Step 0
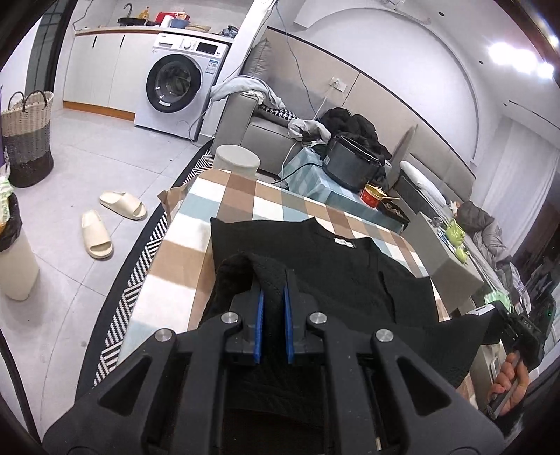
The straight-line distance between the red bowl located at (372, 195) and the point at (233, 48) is 155 cm.
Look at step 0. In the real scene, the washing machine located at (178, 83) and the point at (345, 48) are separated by 177 cm, point to point.
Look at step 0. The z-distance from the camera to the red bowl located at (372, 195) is 110 cm.
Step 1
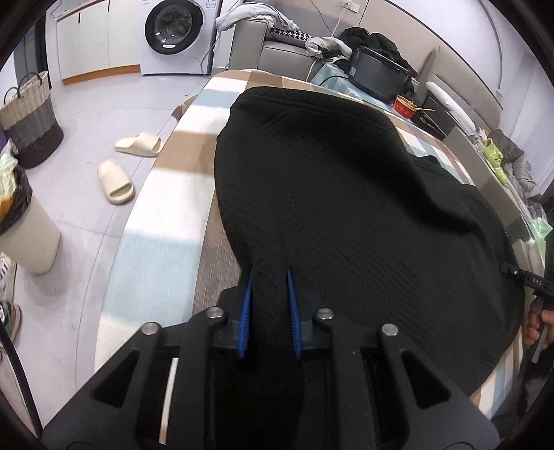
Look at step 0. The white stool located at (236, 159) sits 134 cm from the camera.
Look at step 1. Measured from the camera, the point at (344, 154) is 22 cm away.
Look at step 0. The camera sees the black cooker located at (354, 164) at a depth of 110 cm.
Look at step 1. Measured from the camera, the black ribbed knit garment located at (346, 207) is 19 cm away.
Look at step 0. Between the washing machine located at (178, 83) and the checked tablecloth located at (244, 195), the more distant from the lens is the washing machine.
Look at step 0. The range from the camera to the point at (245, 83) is 132 cm.
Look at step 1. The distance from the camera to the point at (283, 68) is 124 cm.
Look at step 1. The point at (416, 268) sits 17 cm from the camera.
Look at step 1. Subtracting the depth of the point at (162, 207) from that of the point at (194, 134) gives 6 cm.
